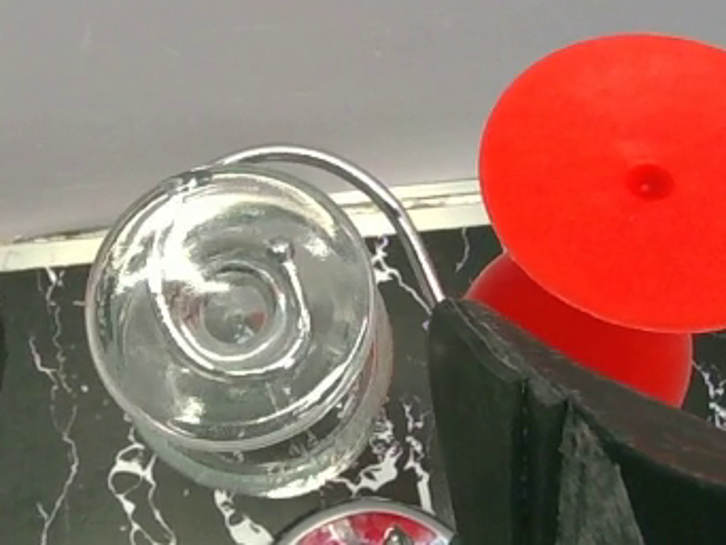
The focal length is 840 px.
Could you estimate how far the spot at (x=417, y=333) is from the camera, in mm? 531
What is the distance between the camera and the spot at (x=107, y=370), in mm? 156
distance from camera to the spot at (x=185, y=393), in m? 0.158
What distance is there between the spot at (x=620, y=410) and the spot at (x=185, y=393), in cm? 8.7
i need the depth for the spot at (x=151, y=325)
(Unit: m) 0.159
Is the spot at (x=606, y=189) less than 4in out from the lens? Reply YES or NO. NO
